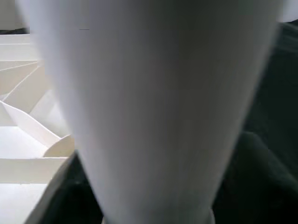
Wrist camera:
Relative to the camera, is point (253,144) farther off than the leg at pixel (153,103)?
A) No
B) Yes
B) Yes
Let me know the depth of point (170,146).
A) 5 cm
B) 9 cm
A) 5 cm
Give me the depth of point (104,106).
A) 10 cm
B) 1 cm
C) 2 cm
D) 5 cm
D) 5 cm
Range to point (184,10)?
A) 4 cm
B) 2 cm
A) 4 cm
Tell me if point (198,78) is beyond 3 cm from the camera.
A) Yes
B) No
A) Yes
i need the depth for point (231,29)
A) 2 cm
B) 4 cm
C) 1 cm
B) 4 cm
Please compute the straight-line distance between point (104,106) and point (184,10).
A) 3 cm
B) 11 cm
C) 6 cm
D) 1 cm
A) 3 cm
